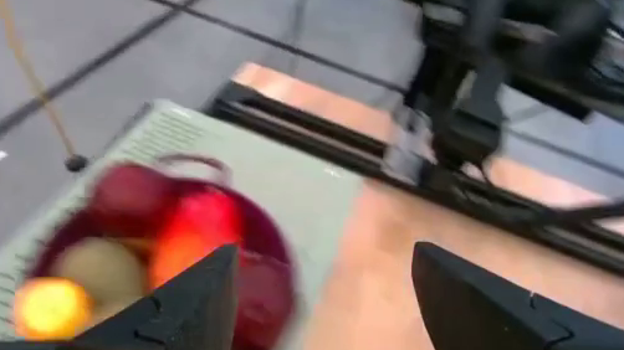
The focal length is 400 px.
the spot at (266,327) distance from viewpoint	18.7 cm
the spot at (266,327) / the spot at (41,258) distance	13.6 cm
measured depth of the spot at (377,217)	57.3 cm
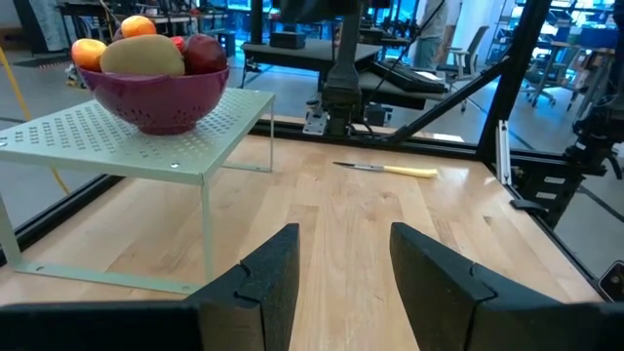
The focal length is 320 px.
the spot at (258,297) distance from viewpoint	6.0 cm
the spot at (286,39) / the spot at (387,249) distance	100.9 cm
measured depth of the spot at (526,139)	315.0 cm
